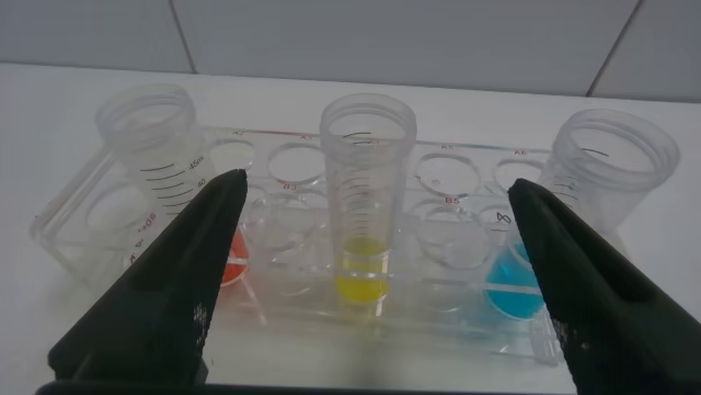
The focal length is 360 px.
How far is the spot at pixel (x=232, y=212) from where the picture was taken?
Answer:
4.3 inches
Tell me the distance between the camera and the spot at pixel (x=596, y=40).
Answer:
12.0 inches
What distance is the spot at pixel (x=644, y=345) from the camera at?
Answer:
2.6 inches
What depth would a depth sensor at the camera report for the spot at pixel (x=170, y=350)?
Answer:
2.8 inches
